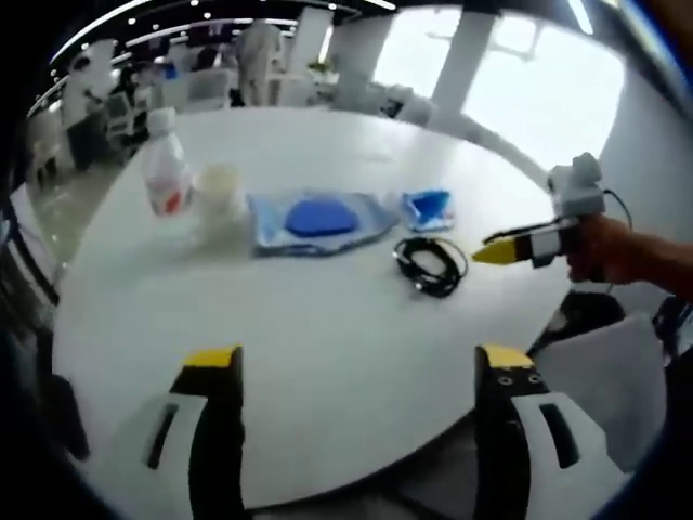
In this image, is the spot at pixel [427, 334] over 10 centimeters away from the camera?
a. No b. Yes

b

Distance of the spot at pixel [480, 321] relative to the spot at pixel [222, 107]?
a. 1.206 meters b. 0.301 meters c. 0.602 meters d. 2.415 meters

d

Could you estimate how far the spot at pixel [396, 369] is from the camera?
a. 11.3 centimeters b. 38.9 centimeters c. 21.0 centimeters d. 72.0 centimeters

c

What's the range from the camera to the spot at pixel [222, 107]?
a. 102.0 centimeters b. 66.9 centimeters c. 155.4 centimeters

c

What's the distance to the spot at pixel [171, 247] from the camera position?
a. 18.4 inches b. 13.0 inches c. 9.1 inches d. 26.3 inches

c

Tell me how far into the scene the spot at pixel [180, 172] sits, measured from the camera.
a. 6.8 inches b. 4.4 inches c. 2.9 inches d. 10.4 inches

a

